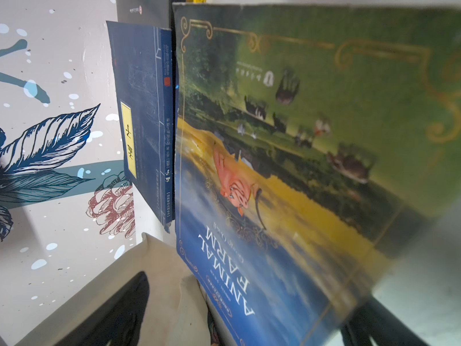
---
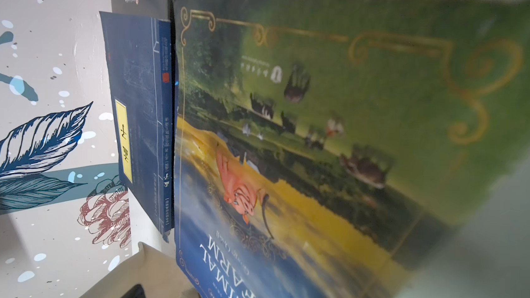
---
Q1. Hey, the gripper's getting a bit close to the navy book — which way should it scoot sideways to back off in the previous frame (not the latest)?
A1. right

